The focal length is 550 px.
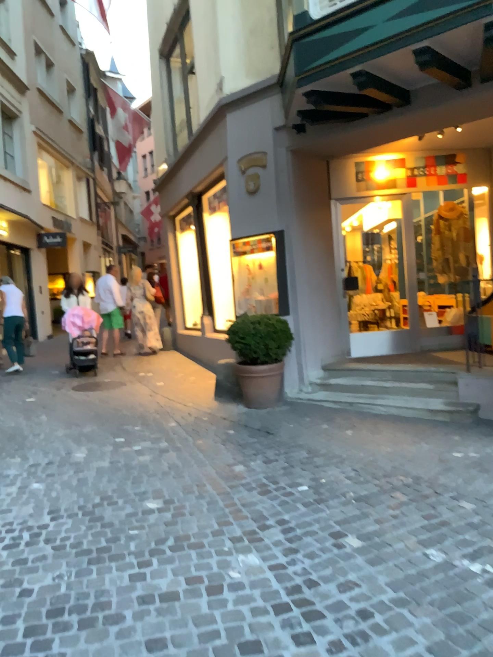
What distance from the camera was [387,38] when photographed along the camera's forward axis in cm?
425

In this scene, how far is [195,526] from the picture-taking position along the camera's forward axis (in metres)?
3.06

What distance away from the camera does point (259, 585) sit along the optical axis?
8.00ft

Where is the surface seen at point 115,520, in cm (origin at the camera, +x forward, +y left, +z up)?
(317, 75, -115)

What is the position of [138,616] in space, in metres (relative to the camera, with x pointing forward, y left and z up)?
(2.26, 0.44, -1.21)

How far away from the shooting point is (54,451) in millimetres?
4543

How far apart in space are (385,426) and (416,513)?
1.93 meters

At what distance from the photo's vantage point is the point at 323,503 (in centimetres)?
329

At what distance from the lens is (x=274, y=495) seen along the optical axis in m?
3.45

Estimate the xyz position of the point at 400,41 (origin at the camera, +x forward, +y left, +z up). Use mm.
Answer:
(4211, -1187, 2146)

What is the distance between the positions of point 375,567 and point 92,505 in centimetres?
177

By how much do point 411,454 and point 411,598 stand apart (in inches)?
75.2

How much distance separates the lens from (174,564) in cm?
265

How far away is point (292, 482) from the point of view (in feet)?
12.0

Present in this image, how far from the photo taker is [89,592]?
2.45 meters
